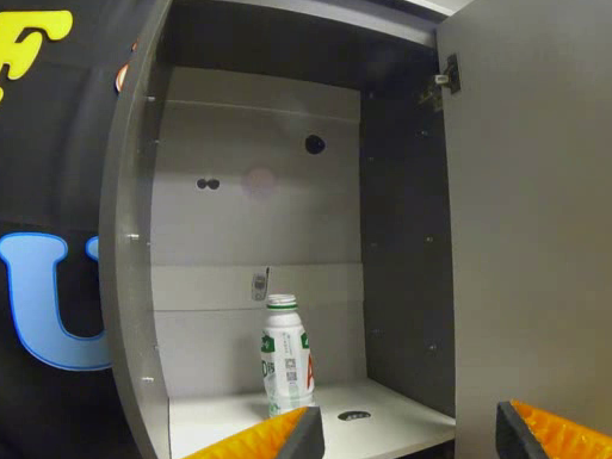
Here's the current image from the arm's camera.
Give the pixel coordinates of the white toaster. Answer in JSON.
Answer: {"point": null}
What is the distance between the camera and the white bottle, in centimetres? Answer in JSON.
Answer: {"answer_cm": 44.4}
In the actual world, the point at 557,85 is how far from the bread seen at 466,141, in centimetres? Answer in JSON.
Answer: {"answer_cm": null}
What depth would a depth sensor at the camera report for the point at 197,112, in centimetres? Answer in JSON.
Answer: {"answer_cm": 61.1}
